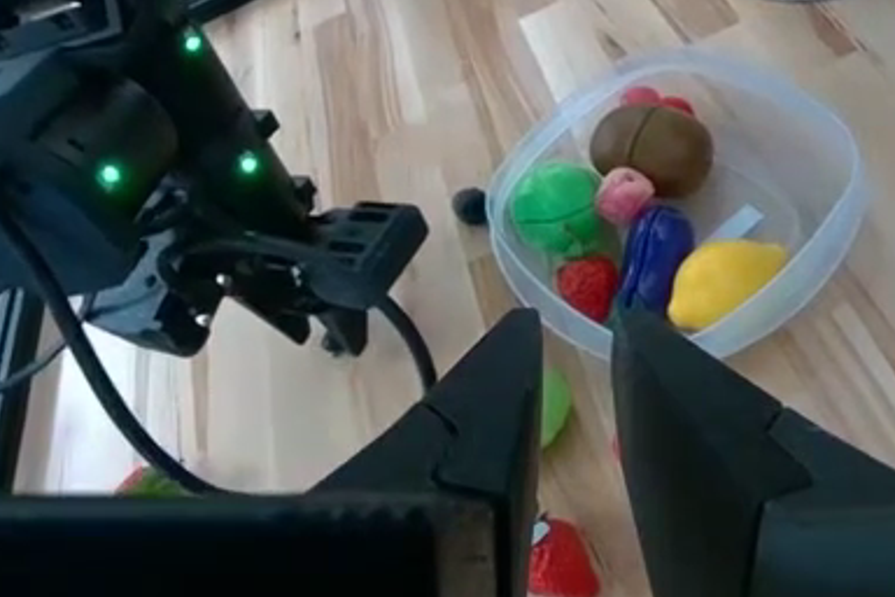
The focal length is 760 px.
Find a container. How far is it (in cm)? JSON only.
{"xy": [786, 166], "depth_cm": 41.5}
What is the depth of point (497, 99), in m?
0.522
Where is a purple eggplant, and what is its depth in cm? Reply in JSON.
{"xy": [663, 241], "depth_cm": 36.6}
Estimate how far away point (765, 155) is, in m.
0.425
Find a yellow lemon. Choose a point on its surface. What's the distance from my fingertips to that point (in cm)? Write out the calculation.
Where the fingertips would meet: at (590, 349), depth ~ 11.0 cm
Yellow lemon: at (730, 267), depth ~ 33.1 cm
Ahead = object depth - fingertip depth = 33.1 - 11.0 = 22.1 cm
Right of the fingertips ~ 8.2 cm
Down from the fingertips ~ 0.3 cm
Total distance = sqrt(ahead**2 + right**2 + down**2) = sqrt(22.1**2 + 8.2**2 + 0.3**2) = 23.6 cm
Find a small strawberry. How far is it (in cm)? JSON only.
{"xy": [565, 579], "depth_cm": 31.4}
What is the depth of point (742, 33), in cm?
48.2
